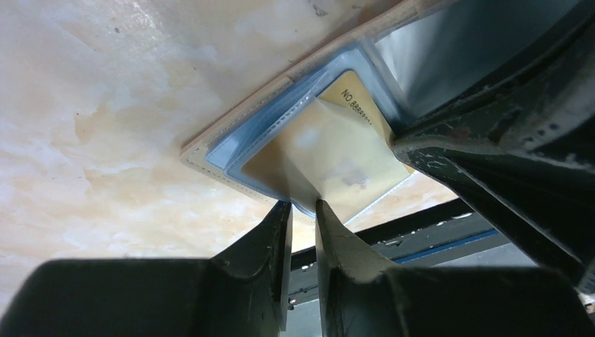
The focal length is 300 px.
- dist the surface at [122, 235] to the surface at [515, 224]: 19.2 cm
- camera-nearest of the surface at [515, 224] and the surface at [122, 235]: The surface at [515, 224]
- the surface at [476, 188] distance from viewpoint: 11.2 cm
